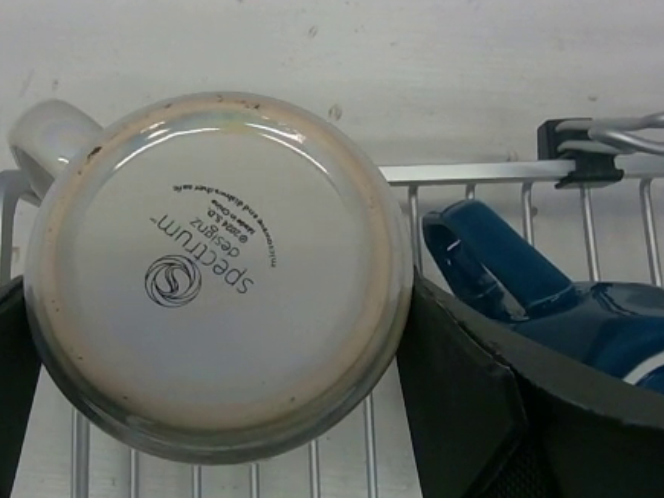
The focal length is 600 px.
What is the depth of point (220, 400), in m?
0.116
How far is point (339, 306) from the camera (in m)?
0.122
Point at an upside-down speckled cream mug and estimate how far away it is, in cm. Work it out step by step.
Location: (211, 266)
Edge pixels: (26, 289), (411, 266)
Size in pixels = sqrt((411 - 26)^2 + (289 - 266)^2) = 386 px
Real size ≈ 8.2 cm
Depth = focal length * real size / size in pixels = 600 * 8.2 / 386 = 12.7 cm
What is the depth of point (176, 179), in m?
0.129
